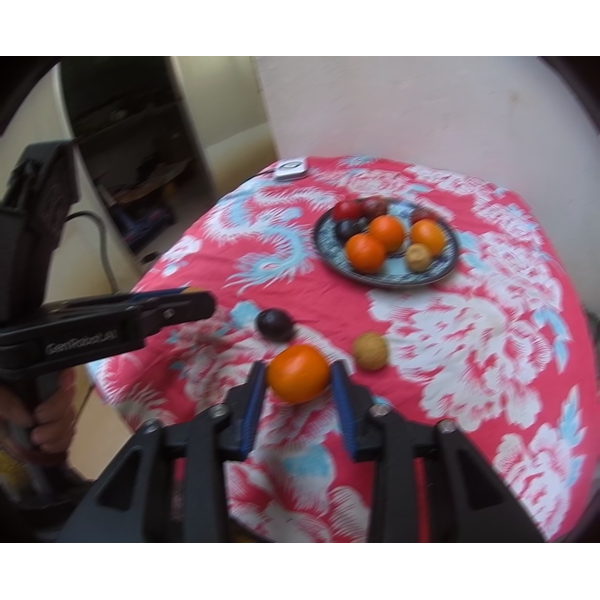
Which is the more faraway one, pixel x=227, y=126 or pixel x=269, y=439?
pixel x=227, y=126
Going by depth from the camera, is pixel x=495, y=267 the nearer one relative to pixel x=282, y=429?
No.
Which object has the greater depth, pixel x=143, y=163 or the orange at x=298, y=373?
pixel x=143, y=163
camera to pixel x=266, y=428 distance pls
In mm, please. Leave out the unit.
126
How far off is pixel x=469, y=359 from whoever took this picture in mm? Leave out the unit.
127
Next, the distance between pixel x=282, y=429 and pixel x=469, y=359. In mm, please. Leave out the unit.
133
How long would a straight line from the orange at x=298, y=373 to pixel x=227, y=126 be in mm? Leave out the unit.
1723
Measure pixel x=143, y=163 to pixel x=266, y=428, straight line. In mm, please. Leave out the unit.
3853
